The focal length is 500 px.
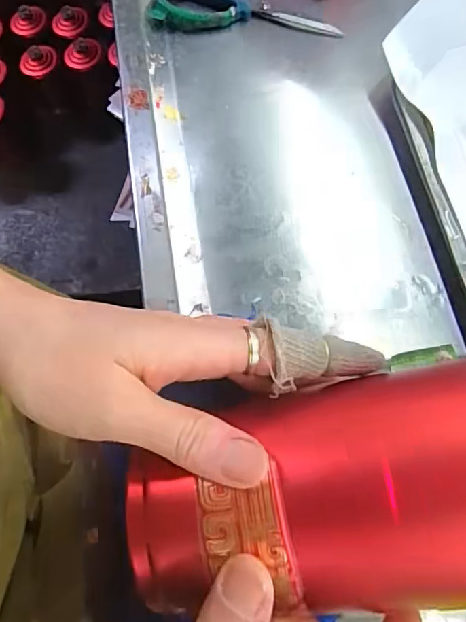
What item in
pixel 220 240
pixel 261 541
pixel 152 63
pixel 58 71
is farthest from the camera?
pixel 58 71

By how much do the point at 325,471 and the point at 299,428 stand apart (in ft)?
0.06

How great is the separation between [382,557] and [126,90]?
1.139 ft

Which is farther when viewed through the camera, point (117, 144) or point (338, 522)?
point (117, 144)

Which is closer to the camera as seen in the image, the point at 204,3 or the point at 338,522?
the point at 338,522

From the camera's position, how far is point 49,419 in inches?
7.54

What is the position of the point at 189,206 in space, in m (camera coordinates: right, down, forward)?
(-0.032, -0.078, 0.355)

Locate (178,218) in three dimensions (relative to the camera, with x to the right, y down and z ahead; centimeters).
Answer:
(-4.0, -6.8, 35.1)

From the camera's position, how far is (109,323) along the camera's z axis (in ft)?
0.68

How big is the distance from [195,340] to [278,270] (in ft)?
0.51

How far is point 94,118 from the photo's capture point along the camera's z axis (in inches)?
39.06

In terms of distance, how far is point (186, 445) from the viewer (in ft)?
0.64

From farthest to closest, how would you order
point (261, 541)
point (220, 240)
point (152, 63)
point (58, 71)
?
1. point (58, 71)
2. point (152, 63)
3. point (220, 240)
4. point (261, 541)

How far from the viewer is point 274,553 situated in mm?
197

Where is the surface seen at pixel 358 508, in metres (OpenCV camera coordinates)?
(0.046, 0.072, 0.211)

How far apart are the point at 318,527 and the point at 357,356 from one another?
69mm

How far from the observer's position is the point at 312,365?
22.2 centimetres

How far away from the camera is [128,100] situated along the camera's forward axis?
375 mm

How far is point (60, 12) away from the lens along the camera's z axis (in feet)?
3.01

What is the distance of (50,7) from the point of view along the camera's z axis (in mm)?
984

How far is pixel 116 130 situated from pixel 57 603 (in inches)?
34.47

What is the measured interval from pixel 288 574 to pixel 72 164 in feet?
3.31

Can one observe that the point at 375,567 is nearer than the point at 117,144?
Yes
